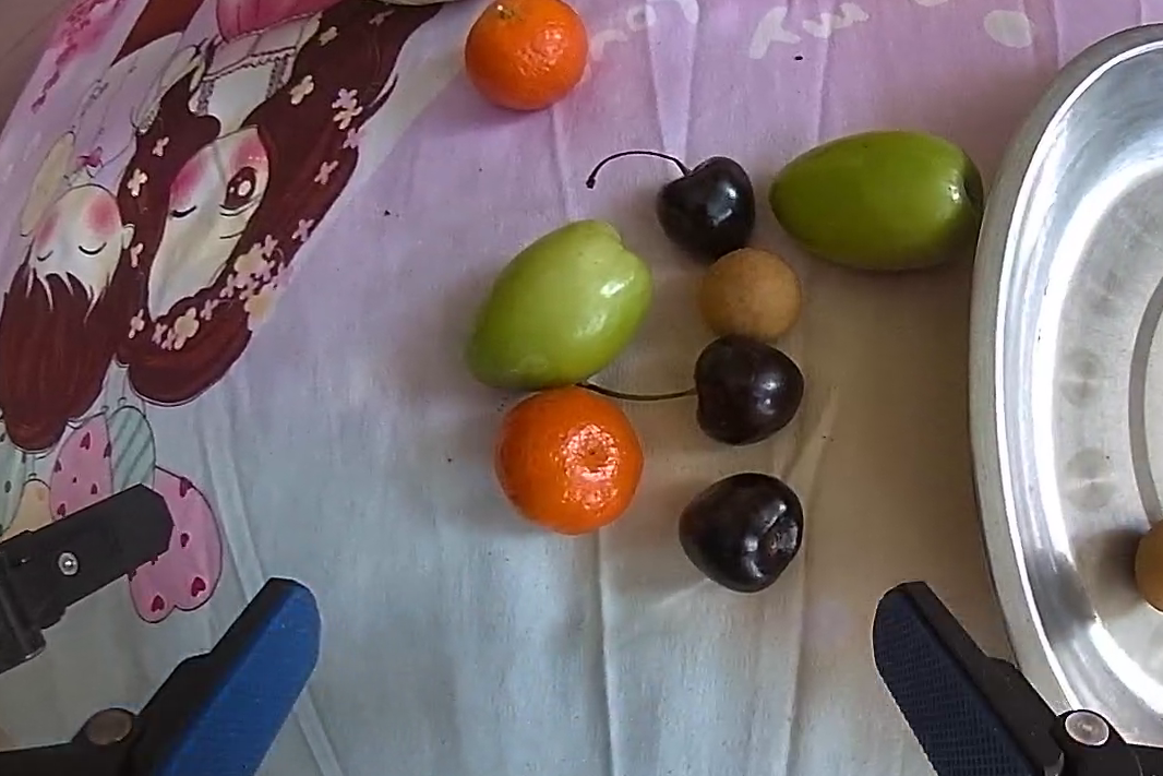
Input: Someone meant to say 'the left one' of the tangerine at (x=568, y=457) and the dark cherry at (x=744, y=522), as the camera sees them, but said 'the right one' by mistake. Which did they intend, the tangerine at (x=568, y=457) or the dark cherry at (x=744, y=522)?
1) the dark cherry
2) the tangerine
Output: 2
Input: Which appears later when sweeping across the photo from left to right, the tangerine at (x=568, y=457) or the dark cherry at (x=744, y=522)?
1) the tangerine
2) the dark cherry
Output: 2
